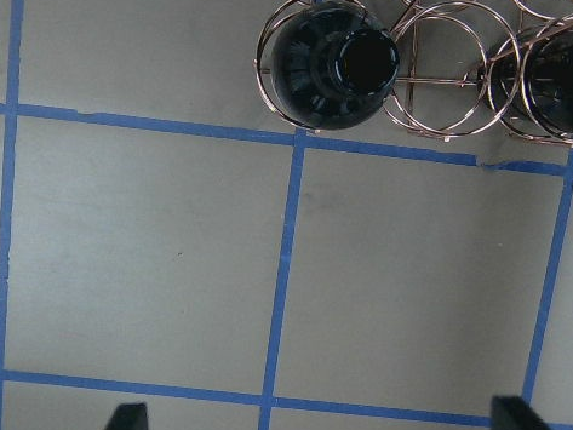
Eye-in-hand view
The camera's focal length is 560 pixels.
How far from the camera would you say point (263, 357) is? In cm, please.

50.8 cm

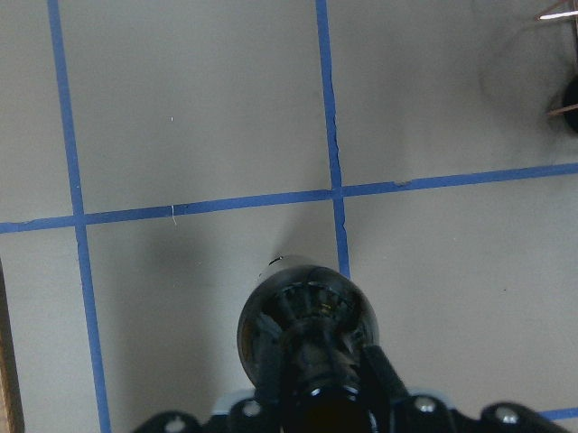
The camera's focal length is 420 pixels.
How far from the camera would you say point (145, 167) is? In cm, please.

38.6 cm

